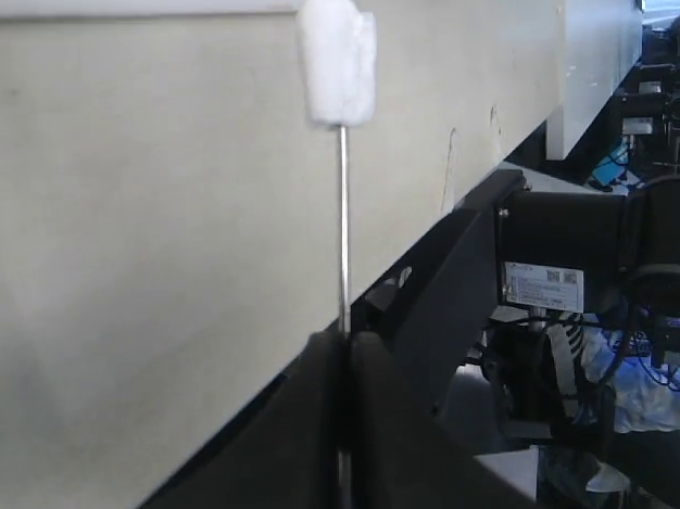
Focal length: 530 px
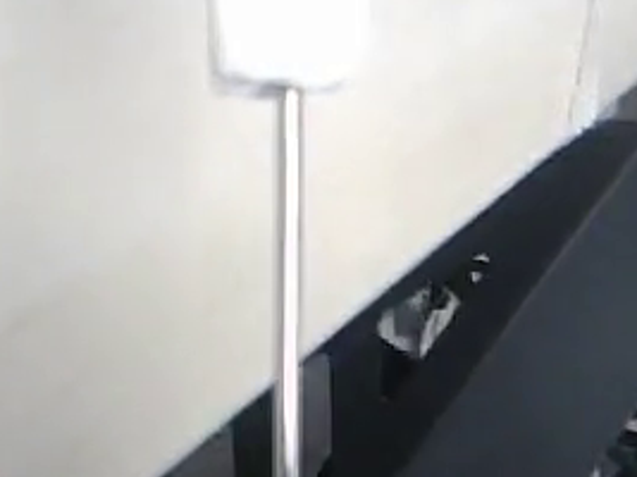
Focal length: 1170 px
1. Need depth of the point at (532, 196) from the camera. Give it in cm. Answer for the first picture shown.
About 43.6 cm from the camera.
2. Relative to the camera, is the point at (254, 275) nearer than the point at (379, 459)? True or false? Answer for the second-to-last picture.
false
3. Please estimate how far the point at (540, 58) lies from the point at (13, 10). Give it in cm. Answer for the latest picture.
Just about 21.4 cm.
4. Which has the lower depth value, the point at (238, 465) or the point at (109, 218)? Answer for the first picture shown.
the point at (238, 465)
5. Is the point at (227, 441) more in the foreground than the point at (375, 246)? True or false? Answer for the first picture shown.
true
